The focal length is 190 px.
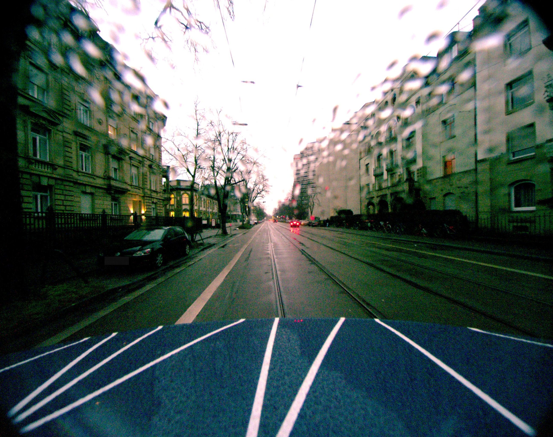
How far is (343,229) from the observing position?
84.3ft

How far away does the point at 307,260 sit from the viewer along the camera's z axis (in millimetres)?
7815

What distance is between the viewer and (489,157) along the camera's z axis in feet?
48.8

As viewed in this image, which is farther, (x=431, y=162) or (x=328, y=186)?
(x=328, y=186)

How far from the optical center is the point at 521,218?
1324 centimetres

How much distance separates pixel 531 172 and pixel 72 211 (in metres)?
32.0

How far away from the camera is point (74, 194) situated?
1488 centimetres

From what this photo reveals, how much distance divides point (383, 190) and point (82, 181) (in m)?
31.1

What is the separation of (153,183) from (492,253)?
31.4 m

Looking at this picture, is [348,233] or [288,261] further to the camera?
[348,233]

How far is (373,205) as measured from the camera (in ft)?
99.2

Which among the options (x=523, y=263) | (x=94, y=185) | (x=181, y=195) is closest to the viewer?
(x=523, y=263)

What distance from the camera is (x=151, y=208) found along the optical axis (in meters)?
24.3

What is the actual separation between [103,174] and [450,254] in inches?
1010

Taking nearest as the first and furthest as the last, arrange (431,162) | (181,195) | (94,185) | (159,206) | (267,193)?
(94,185) → (431,162) → (159,206) → (181,195) → (267,193)

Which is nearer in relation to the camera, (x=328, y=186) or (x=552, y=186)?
(x=552, y=186)

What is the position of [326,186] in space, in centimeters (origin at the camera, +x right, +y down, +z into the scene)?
(1619, -1109, 6358)

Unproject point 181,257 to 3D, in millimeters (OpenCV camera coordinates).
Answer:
(-4754, 1820, 9625)

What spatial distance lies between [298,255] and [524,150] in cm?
1764

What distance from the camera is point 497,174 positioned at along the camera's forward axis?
14587mm

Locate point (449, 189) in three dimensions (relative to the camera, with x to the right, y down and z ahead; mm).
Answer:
(16254, -2986, 18370)

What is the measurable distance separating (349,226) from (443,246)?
1669 centimetres

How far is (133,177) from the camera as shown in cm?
2177
